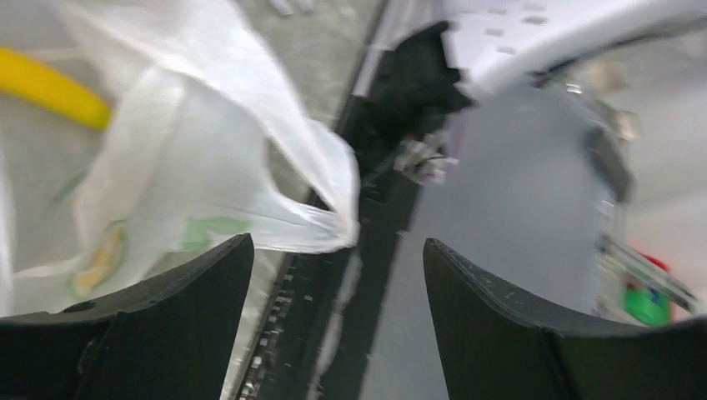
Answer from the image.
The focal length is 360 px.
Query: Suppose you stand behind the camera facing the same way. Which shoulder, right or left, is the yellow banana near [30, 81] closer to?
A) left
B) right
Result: A
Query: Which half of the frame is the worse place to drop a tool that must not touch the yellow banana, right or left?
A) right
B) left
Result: B
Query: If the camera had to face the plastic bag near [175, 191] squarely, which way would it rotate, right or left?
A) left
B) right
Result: A
